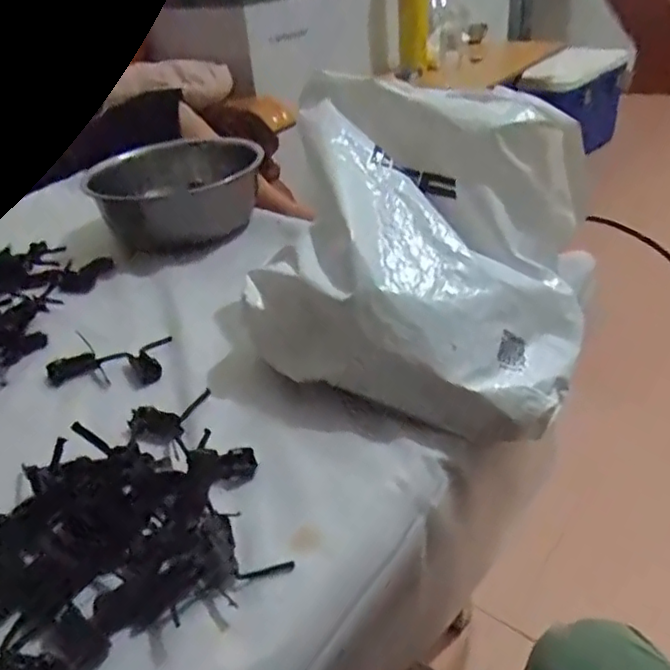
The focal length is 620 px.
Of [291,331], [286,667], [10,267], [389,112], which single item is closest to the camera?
[286,667]

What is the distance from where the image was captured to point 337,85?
0.597 m

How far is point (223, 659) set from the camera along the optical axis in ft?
1.153

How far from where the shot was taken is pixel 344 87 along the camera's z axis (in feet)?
1.948

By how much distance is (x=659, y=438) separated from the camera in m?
0.590

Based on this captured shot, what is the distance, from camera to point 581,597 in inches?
25.24

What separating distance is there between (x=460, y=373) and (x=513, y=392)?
43 millimetres

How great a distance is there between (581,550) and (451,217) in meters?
0.375

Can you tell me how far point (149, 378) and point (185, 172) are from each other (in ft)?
1.530

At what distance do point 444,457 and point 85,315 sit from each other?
1.395 ft

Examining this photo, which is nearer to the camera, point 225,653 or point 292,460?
point 225,653

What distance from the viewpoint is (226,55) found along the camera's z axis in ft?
5.487

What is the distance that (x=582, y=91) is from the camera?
7.543ft

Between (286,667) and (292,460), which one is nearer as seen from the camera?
(286,667)

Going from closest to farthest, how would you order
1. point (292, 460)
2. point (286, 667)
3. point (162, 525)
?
point (286, 667), point (162, 525), point (292, 460)

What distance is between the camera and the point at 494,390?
0.472 m

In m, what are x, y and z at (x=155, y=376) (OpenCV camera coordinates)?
(-0.169, 0.039, 0.581)

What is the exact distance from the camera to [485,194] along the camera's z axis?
1.758ft

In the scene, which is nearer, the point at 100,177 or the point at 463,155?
the point at 463,155

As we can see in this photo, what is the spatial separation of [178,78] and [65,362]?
3.861ft

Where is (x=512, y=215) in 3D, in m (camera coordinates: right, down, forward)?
(0.157, -0.105, 0.544)

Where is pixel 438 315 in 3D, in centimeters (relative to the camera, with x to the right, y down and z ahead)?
(8.1, -1.5, 48.1)

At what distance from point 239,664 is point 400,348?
0.240m
